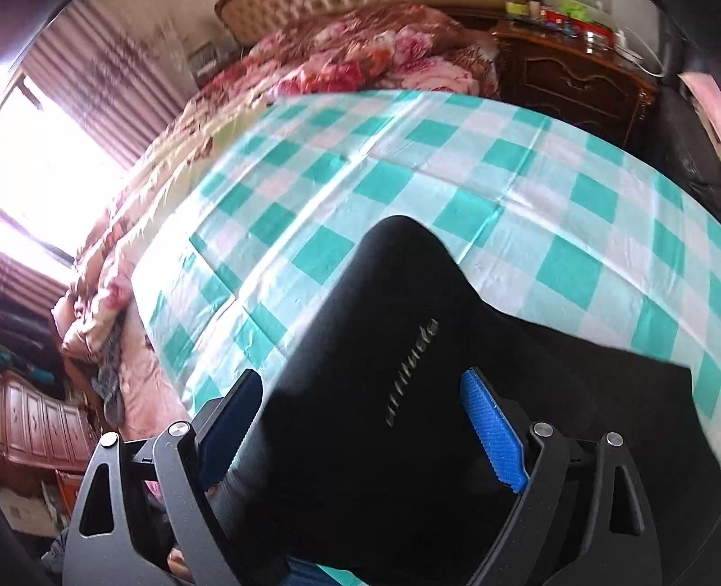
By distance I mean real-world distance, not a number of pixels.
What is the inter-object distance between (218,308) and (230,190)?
229 mm

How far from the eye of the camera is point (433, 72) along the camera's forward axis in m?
0.599

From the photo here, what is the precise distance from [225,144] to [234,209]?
0.345m

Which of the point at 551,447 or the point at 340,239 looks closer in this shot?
the point at 551,447

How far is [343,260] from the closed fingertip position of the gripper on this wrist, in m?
0.175

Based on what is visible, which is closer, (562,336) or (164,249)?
(562,336)

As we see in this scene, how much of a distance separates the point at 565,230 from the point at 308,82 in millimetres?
730

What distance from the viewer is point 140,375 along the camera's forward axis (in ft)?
1.746

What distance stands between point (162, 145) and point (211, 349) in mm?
1164

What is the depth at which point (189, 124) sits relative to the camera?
856mm

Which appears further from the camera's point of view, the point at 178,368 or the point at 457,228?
the point at 178,368

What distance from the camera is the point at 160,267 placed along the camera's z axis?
0.421 m

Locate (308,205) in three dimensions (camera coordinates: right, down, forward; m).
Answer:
(-0.070, -0.122, 0.343)

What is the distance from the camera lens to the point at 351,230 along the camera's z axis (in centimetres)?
29.8

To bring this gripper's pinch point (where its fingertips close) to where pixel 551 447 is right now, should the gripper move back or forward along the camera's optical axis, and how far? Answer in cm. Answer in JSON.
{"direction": "back", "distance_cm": 7.0}

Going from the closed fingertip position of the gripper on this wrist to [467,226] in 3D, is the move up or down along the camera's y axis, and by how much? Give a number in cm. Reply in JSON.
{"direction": "up", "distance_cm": 10.8}

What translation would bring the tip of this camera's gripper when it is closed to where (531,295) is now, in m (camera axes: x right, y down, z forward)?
(0.142, -0.040, 0.076)

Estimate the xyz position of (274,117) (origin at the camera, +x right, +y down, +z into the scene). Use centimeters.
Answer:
(-19.7, -40.4, 50.0)

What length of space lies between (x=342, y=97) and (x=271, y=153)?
0.637 feet

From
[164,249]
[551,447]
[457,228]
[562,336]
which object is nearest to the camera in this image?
[551,447]

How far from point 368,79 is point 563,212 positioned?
2.186 feet

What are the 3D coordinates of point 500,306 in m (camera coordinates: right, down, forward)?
(0.115, 0.006, 0.213)

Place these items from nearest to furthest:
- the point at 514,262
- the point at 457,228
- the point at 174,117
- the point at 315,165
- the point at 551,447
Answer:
the point at 551,447, the point at 514,262, the point at 457,228, the point at 315,165, the point at 174,117

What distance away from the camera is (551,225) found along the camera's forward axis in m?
0.220

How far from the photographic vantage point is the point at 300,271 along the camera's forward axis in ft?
0.983

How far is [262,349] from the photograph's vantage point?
0.910 feet

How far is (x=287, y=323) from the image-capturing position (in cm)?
27.8
